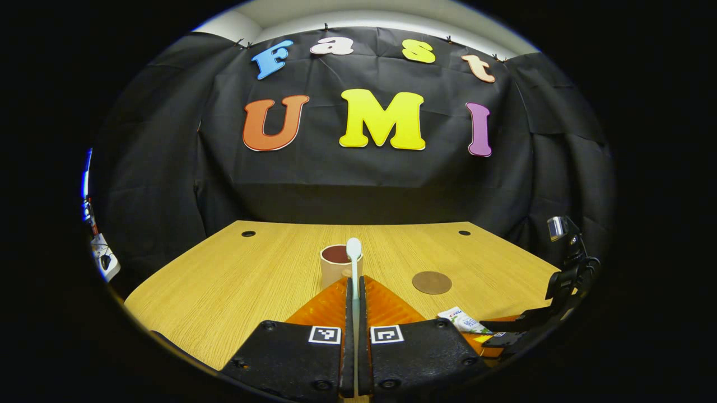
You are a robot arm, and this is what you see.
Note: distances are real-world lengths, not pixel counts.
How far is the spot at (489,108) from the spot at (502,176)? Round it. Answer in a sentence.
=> The 3D distance between the spot at (489,108) and the spot at (502,176) comes to 0.41m.
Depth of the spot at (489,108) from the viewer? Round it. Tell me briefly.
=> The spot at (489,108) appears at a camera distance of 0.58m.
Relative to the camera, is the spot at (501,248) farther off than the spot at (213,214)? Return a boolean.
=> false
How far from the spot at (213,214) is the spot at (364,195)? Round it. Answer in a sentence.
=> The distance separating the spot at (364,195) and the spot at (213,214) is roughly 0.72m.
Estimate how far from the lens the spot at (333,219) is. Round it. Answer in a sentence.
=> The spot at (333,219) has a depth from the camera of 0.69m.
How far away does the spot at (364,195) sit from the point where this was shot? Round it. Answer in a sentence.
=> Looking through the camera, the spot at (364,195) is about 0.67m away.
